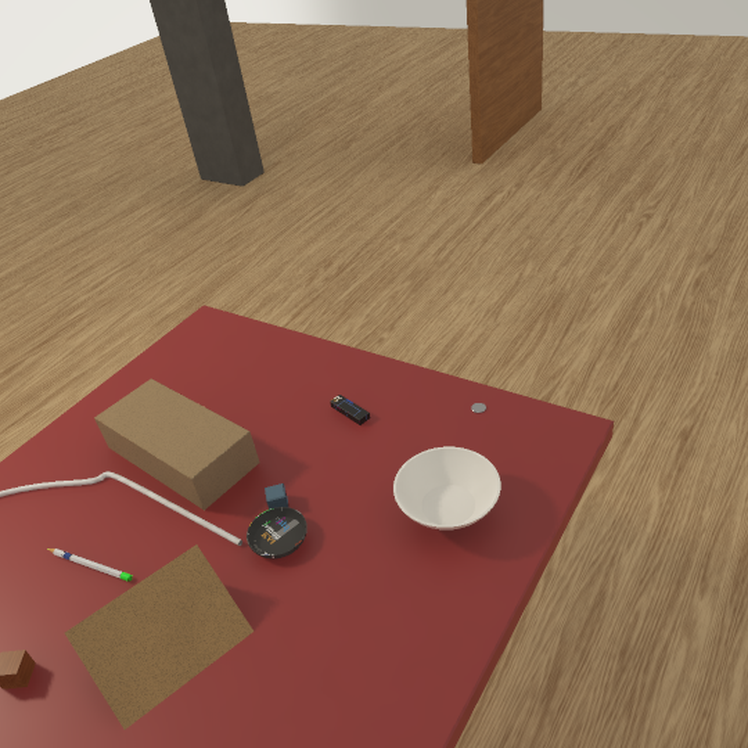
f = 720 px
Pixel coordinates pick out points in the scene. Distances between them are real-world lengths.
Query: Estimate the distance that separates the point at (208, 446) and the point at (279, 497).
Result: About 0.107m.
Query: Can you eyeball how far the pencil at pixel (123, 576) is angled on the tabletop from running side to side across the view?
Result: About 24°.
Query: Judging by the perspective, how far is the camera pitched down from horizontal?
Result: About 38°.
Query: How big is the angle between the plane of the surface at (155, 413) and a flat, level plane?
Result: About 0°.
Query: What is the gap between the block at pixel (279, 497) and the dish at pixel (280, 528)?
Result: About 0.006m.
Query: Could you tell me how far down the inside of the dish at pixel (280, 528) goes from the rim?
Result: About 0.011m.
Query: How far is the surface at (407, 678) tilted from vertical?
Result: About 90°.
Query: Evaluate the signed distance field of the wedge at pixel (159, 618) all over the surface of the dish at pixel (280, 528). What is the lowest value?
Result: About 0.049m.
